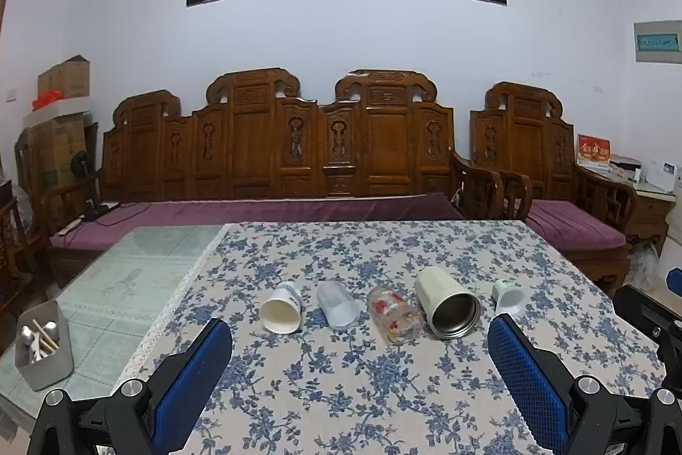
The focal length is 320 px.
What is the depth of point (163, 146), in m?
1.534
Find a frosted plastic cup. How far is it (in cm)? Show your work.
Pixel: (339, 306)
Edges: (326, 280), (349, 326)
Apparent span = sqrt((349 - 326)^2 + (326 - 280)^2) = 51 px
Physical span: about 9.5 cm
Depth = focal length * physical span / apparent span = 320 * 9.5 / 51 = 59.6 cm
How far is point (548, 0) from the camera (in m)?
1.340
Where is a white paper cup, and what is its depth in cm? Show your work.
Pixel: (282, 313)
Edges: (281, 282), (281, 334)
Apparent span = 334 - 282 = 52 px
Physical span: about 9.2 cm
Depth = focal length * physical span / apparent span = 320 * 9.2 / 52 = 56.6 cm
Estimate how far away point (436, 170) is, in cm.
161.6
